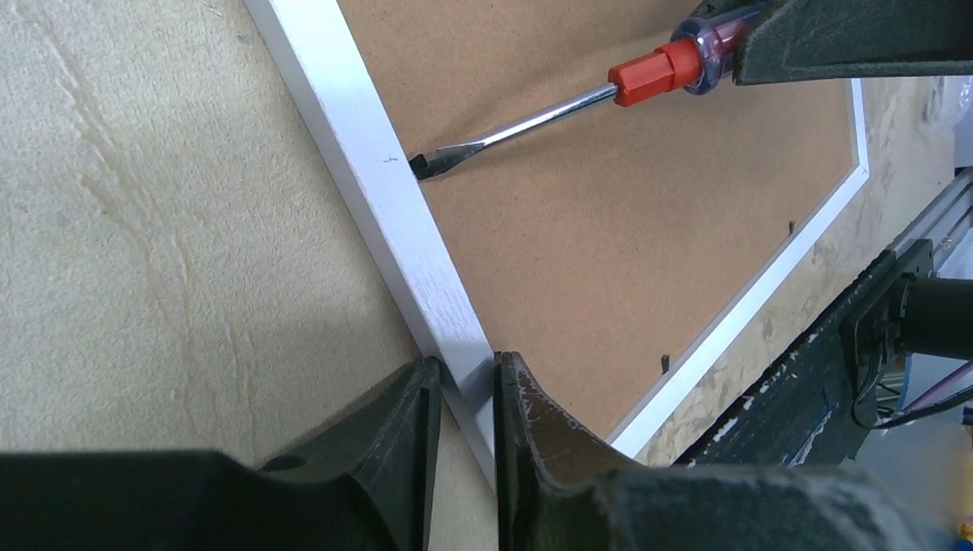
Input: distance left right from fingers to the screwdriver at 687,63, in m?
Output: Right 0.060m
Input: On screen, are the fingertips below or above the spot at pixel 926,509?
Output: Above
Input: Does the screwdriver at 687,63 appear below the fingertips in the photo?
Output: No
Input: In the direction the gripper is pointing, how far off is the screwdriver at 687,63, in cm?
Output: 4.9cm
